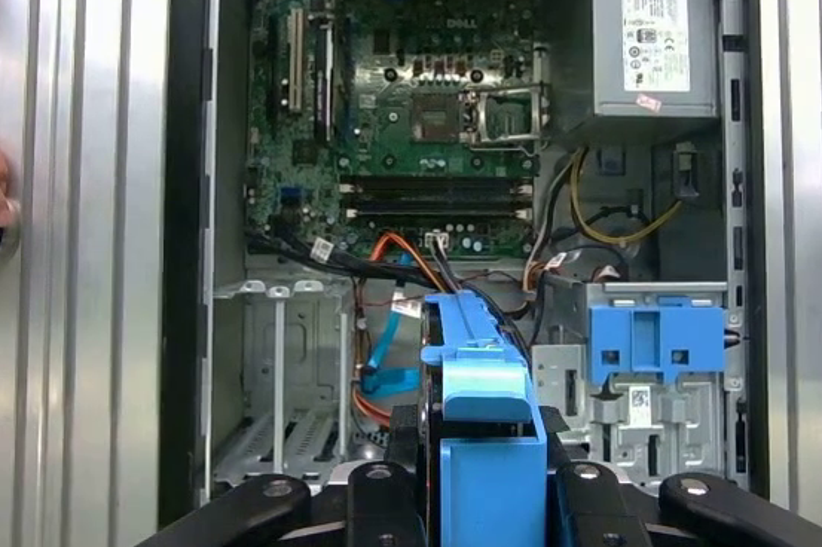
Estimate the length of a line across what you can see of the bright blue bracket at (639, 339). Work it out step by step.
Actual size ≈ 8.1 cm
Edges: (591, 341), (723, 338)
Apparent size = √((723 − 591)² + (341 − 338)²) = 132 px
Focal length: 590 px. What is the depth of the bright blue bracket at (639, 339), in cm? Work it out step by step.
Distance from the camera = focal length × actual size / apparent size = 590 × 8.1 / 132 = 36.2 cm
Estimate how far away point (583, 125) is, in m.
0.40
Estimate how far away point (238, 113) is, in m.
0.47
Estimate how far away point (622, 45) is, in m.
0.37
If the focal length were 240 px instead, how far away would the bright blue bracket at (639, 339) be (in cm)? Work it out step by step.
Distance from the camera = focal length × actual size / apparent size = 240 × 8.1 / 132 = 14.7 cm
